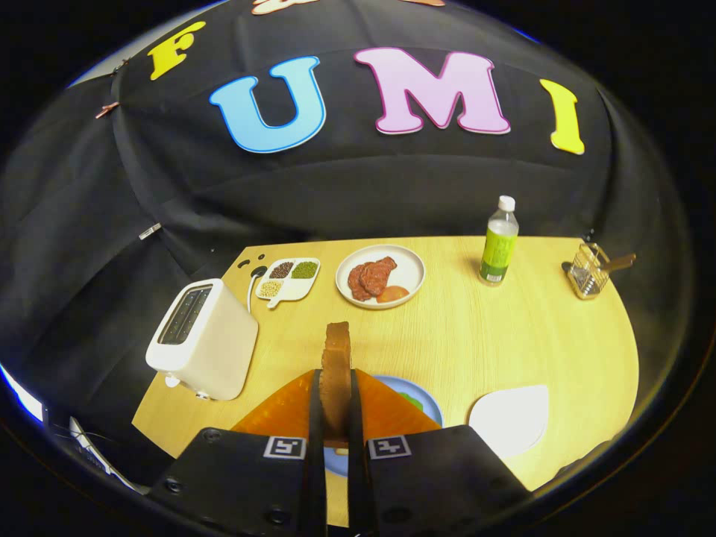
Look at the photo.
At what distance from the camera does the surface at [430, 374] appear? The surface at [430, 374] sits about 13.7 in away.
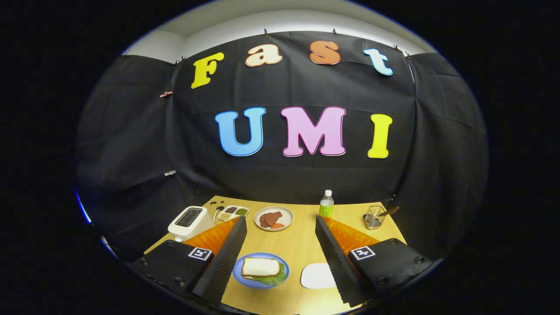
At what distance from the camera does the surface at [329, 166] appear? The surface at [329, 166] sits about 31.1 in away.
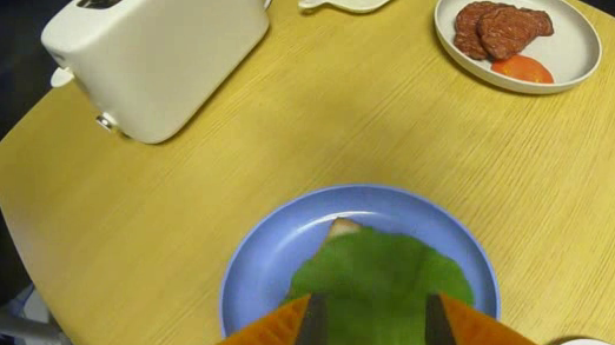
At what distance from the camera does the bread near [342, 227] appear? The bread near [342, 227] sits about 10.9 in away.
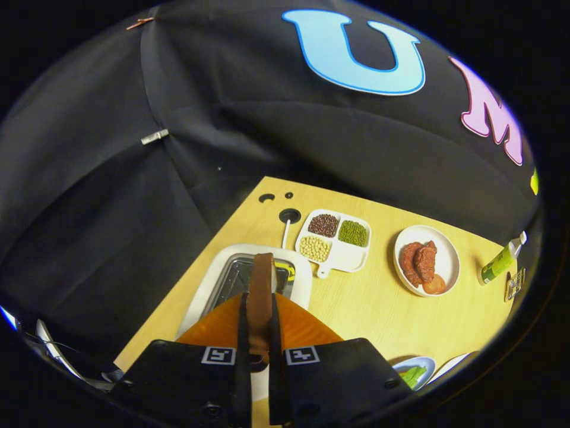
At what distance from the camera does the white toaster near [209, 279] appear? The white toaster near [209, 279] sits about 8.0 in away.
